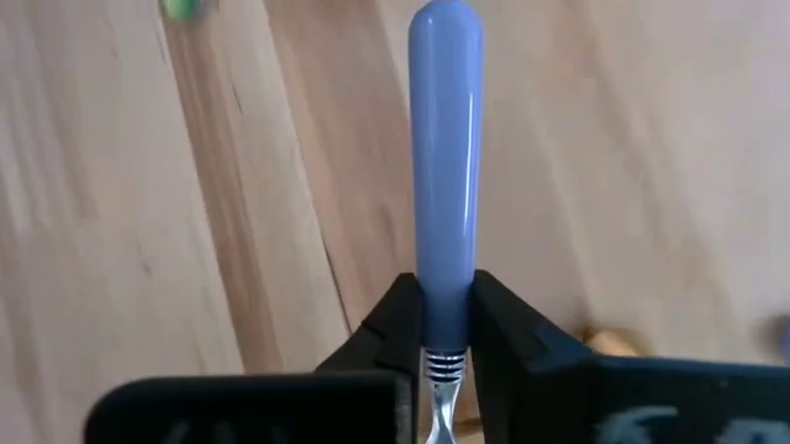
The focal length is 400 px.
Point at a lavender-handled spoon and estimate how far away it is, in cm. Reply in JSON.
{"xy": [443, 147], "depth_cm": 8.5}
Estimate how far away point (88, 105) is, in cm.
16.6
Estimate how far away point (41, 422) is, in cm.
16.7
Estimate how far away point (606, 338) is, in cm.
14.0
